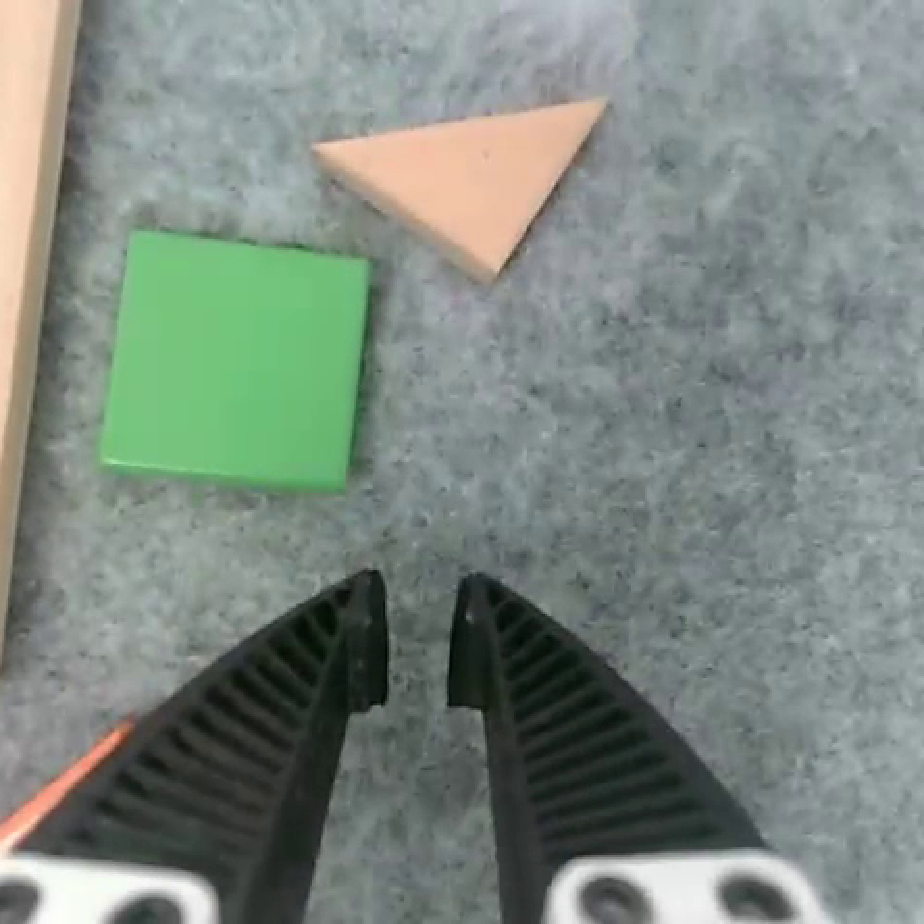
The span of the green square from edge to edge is 0.034 m.
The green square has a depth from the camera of 0.123 m.
